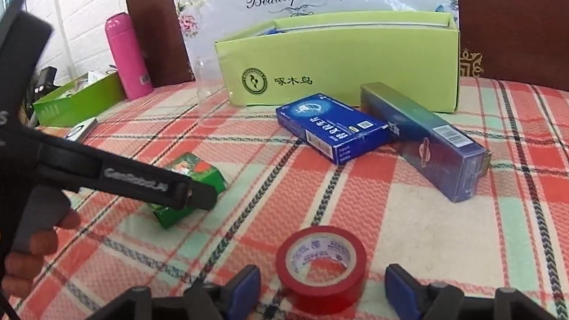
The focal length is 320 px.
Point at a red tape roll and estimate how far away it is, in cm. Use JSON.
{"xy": [314, 242], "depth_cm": 15.0}
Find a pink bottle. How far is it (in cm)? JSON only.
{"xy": [124, 47], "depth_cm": 49.6}
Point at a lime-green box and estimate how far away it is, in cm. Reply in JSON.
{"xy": [281, 61], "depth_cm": 32.2}
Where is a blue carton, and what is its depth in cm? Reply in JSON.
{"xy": [338, 129], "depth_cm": 25.8}
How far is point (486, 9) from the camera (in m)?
0.33
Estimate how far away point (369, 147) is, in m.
0.26
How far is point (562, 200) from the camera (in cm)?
18.5
